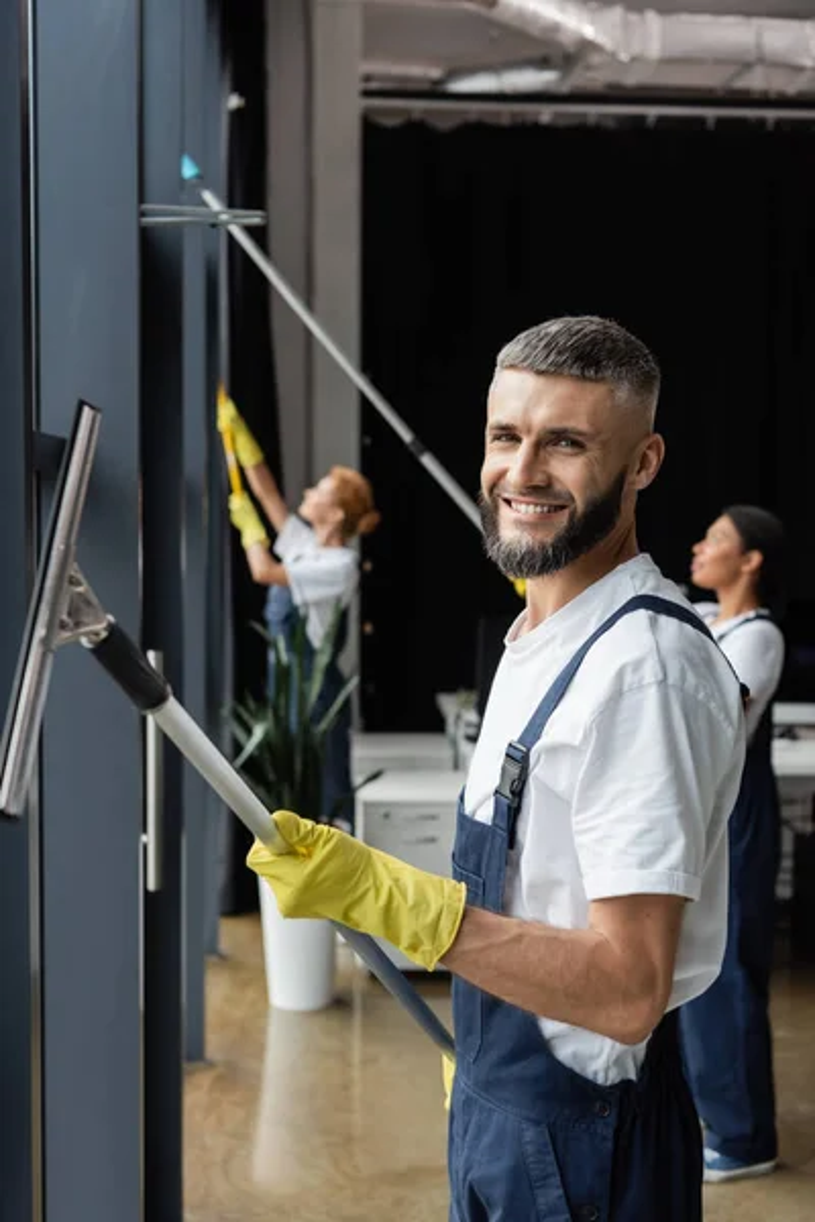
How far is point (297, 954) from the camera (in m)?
4.379
